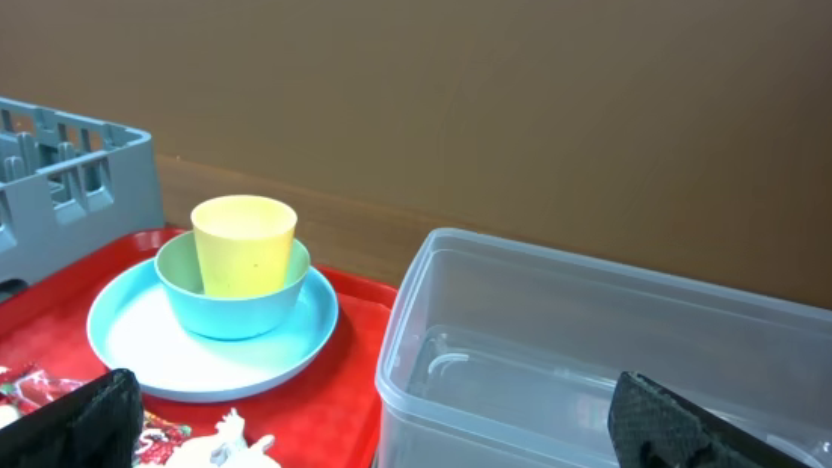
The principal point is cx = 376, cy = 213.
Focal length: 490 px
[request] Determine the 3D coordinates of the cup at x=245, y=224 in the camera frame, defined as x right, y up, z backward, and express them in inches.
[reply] (-3.8, -0.3, -14.4)
